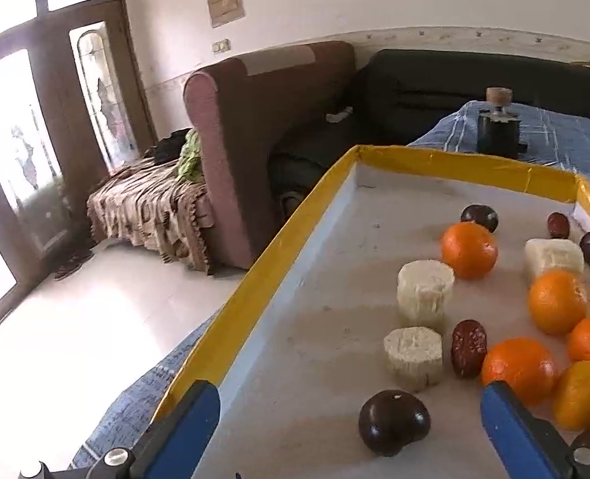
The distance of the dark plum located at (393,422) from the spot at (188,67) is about 2.9 m.
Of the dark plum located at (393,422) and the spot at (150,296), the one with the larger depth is the spot at (150,296).
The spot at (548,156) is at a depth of 0.4 m.
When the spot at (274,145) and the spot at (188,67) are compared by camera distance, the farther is the spot at (188,67).
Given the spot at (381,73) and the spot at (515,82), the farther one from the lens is the spot at (381,73).
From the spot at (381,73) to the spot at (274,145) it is 0.7 m.
